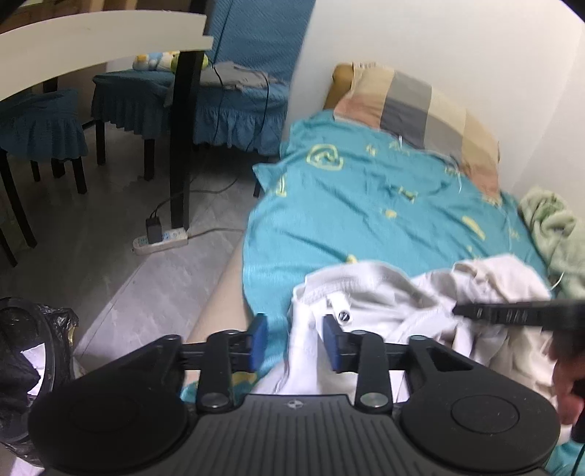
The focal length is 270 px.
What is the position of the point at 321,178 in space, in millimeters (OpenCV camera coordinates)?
(45, -134, 470)

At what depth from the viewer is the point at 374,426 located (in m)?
0.05

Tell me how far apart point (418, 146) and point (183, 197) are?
79.7 cm

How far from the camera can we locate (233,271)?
0.32 metres

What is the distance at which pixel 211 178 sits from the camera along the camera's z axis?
1.09 m

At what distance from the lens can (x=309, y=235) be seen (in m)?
0.35

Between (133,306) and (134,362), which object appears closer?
(134,362)

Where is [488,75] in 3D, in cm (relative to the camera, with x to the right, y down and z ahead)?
(89.9, -83.4, 82.1)

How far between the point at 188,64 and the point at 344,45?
0.82 meters

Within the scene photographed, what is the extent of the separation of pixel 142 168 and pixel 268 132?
0.62m

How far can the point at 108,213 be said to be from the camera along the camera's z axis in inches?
32.53

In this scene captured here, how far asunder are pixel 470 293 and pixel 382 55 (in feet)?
3.79

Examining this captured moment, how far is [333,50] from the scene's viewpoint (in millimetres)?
976

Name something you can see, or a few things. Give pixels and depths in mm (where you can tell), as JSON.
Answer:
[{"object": "table leg", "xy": [183, 139], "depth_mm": 646}, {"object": "green cloth", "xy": [556, 227]}, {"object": "power strip", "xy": [162, 245], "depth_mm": 773}, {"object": "black bin bag", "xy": [29, 348]}, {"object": "teal blanket", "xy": [366, 205], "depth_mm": 423}, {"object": "plaid pillow", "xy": [421, 110], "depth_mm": 837}]

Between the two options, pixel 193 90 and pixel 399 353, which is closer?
pixel 399 353

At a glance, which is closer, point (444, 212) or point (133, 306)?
point (444, 212)

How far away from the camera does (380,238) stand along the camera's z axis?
1.232 ft

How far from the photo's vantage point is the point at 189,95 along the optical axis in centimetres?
55.6
